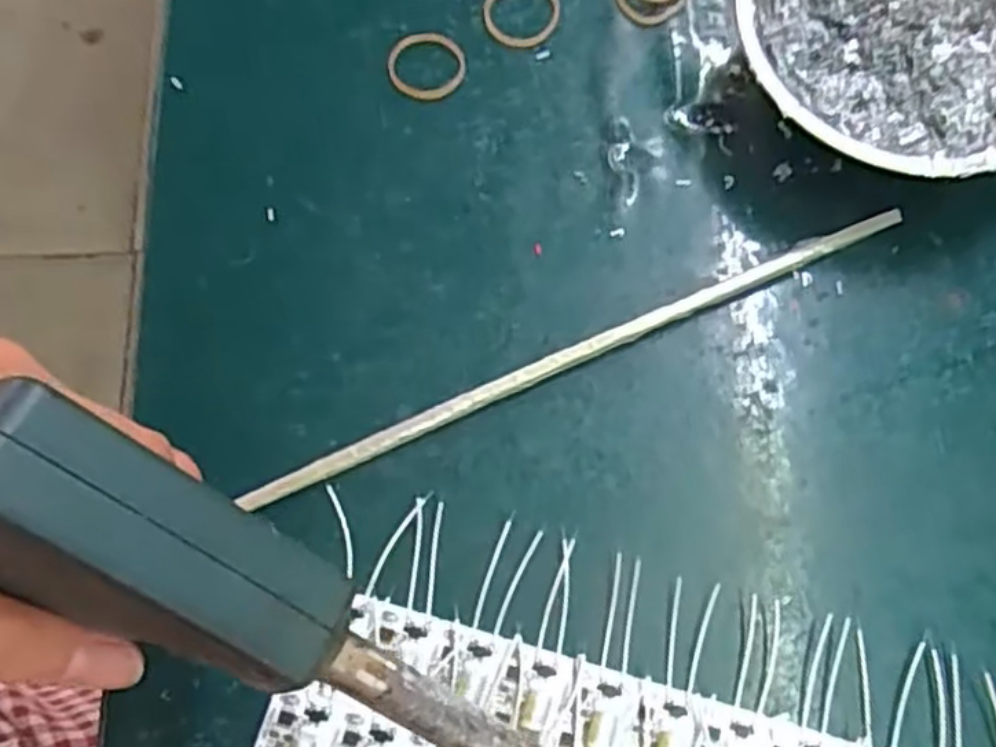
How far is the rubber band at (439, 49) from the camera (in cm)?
34.6
